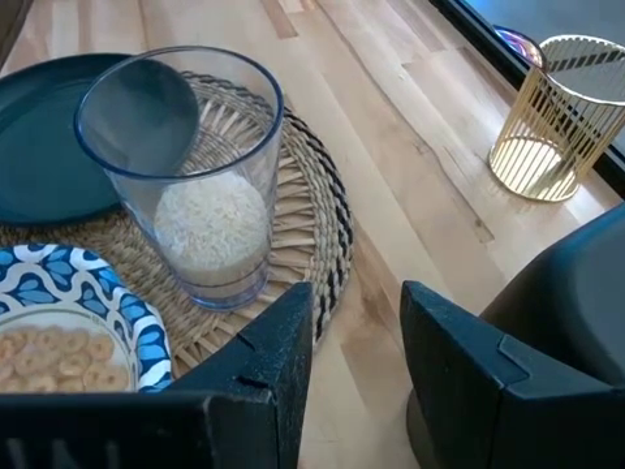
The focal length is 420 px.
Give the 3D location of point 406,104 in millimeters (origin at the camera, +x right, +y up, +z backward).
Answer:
(93, 127, -414)

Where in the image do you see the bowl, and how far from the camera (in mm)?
(35,355), 265 mm

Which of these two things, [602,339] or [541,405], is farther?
[602,339]

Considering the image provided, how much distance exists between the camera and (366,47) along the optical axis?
471 millimetres

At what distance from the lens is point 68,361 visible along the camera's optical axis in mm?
263

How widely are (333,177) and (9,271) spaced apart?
0.749 feet

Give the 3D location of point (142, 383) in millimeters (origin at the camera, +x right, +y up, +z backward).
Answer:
(-84, -74, -213)

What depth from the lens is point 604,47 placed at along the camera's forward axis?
300mm

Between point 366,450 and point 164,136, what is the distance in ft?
0.681

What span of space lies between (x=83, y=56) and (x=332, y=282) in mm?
309

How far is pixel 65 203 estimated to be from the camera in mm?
325

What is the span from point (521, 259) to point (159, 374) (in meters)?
0.256

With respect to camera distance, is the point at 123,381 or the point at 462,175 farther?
the point at 462,175

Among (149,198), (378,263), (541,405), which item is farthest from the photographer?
(378,263)

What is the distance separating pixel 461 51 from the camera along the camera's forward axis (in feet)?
1.531

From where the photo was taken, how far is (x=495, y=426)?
0.207 feet

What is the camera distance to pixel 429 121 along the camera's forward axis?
0.398 meters

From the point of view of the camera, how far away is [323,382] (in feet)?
0.855
